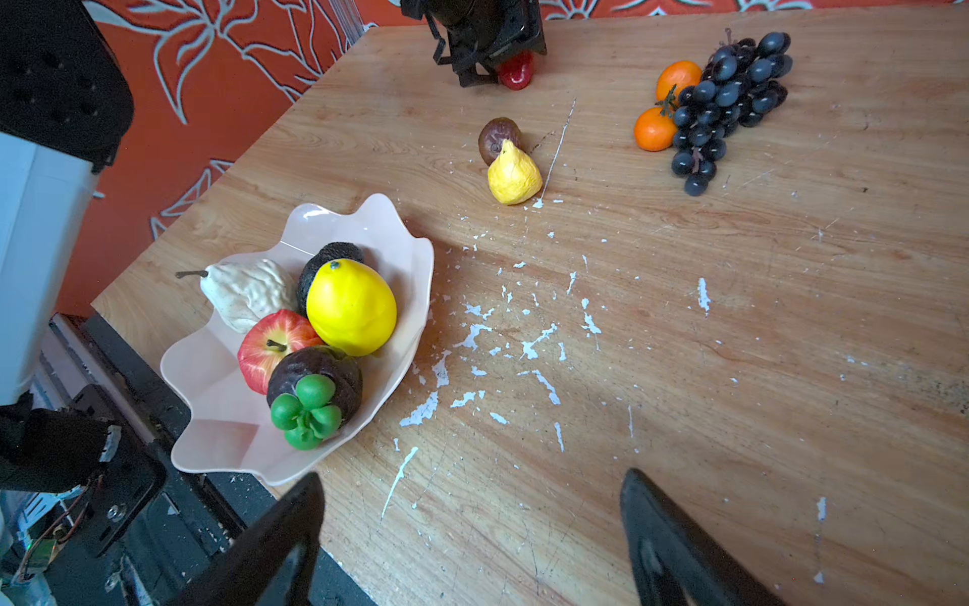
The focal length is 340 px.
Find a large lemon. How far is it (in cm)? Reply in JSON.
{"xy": [351, 306], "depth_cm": 26.2}
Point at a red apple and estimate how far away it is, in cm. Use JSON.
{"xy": [280, 333], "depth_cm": 27.7}
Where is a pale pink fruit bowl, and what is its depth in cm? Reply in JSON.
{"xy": [230, 438], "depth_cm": 26.9}
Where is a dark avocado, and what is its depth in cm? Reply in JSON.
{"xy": [334, 247], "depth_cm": 32.4}
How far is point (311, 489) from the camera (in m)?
0.087
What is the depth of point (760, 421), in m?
0.224
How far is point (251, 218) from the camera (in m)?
0.503
